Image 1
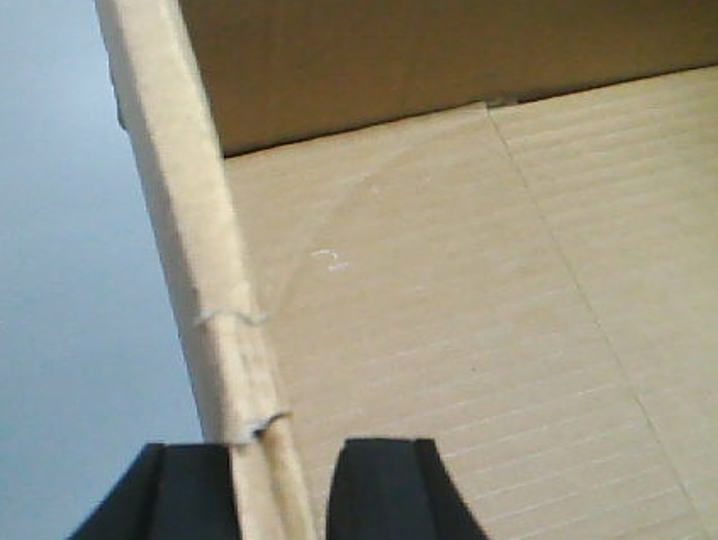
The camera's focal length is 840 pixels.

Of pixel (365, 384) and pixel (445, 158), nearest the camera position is pixel (365, 384).
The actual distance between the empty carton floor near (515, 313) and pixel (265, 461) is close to 248 mm.
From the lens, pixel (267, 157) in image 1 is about 351 mm away.
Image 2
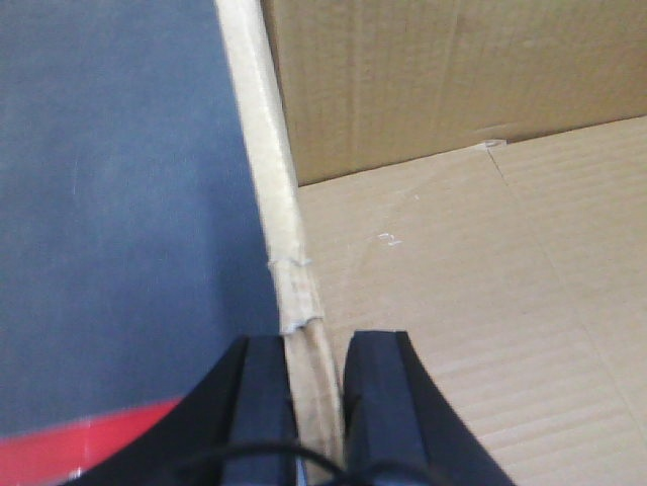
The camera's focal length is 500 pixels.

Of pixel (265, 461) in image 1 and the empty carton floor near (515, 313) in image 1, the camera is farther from the empty carton floor near (515, 313) in image 1.
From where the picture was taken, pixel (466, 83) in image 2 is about 288 mm away.
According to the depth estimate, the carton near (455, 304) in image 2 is 290 mm from the camera.
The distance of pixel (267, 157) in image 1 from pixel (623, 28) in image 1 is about 155 mm.
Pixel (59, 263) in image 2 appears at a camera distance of 470 mm.
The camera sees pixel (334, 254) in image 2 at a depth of 311 mm.
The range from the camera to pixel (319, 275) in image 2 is 307 mm.
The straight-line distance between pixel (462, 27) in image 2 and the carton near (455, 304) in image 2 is 151 mm.
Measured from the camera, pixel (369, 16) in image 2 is 234 mm away.
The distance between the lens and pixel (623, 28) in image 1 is 354 mm.
